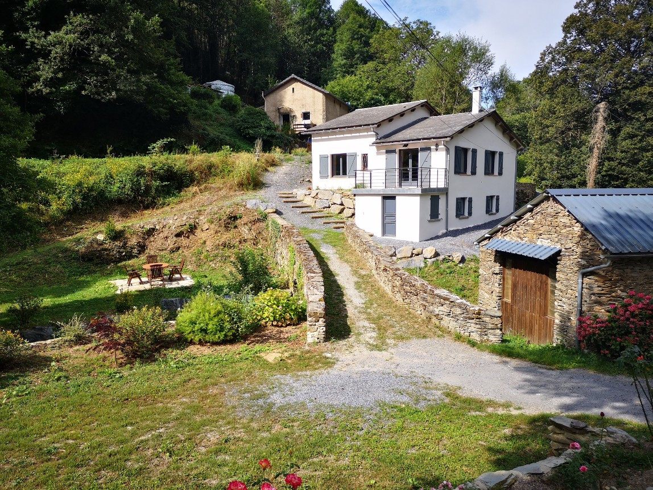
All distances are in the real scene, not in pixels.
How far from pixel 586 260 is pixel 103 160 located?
25.6m

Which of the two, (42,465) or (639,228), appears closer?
(42,465)

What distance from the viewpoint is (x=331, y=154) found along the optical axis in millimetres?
27453

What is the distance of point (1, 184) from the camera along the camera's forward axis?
1134cm

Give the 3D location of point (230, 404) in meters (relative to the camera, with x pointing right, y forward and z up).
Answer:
(-1.72, 7.39, -2.84)

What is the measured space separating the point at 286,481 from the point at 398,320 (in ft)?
30.7

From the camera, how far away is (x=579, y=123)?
103 ft

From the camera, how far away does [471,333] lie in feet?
36.6

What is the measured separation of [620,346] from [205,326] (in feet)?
32.4

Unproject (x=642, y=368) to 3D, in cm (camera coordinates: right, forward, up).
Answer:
(444, 584, -174)

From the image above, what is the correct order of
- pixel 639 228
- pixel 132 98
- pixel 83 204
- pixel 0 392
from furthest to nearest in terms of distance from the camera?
pixel 132 98
pixel 83 204
pixel 639 228
pixel 0 392

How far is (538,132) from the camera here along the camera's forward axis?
33531 millimetres

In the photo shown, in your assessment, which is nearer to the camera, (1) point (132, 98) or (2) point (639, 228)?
(2) point (639, 228)

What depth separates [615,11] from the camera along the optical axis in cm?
2992

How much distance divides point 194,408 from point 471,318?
739cm

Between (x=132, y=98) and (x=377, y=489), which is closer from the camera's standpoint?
(x=377, y=489)

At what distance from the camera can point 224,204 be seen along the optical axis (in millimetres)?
23250

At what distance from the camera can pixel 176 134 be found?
3272 centimetres

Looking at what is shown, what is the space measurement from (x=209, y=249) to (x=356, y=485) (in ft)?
54.7

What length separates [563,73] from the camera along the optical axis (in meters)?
31.2

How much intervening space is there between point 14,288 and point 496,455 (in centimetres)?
1841

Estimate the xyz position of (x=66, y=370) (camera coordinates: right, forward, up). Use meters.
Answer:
(-5.56, 8.89, -2.69)

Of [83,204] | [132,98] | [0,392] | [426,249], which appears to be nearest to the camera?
[0,392]
